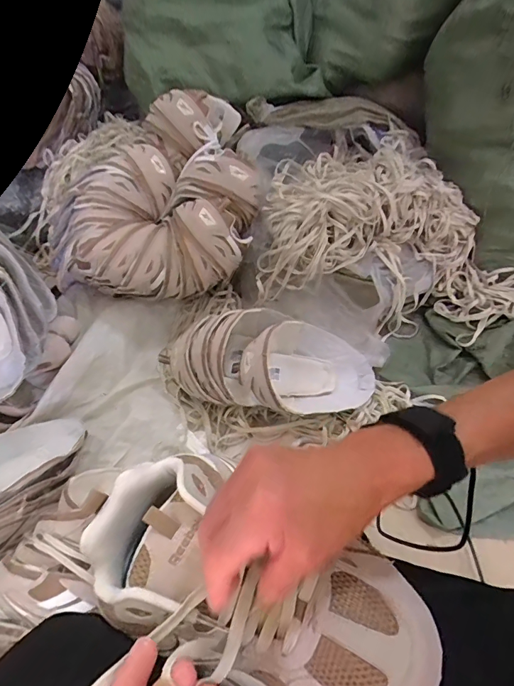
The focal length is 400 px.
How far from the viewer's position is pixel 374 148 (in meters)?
0.956

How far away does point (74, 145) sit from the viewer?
912 mm

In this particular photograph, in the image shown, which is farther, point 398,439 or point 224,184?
point 224,184

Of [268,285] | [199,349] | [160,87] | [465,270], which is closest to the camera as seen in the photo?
[199,349]

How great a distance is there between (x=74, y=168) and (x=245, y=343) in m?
0.579

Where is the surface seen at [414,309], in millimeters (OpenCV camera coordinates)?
(355, -76, 888)

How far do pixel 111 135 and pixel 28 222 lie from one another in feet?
0.938

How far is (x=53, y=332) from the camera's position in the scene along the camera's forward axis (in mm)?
746

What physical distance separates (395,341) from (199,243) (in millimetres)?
463

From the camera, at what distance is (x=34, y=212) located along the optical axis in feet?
3.061

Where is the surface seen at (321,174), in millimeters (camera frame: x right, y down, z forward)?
(130, -338, 793)

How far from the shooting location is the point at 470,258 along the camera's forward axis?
0.862 m

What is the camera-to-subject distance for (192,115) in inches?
29.41

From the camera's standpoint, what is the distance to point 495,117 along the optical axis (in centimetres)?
75.9

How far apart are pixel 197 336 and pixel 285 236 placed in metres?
0.244

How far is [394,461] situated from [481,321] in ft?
2.385

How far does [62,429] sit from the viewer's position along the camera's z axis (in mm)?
665

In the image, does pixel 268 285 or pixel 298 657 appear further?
pixel 268 285

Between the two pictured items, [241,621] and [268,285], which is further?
[268,285]

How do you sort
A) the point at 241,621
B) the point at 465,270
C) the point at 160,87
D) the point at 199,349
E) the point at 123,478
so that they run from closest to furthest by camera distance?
the point at 241,621, the point at 123,478, the point at 199,349, the point at 465,270, the point at 160,87

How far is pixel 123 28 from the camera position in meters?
0.972

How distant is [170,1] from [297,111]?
38.4 cm

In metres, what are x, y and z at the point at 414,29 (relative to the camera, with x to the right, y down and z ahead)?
(0.322, -0.638, 0.806)
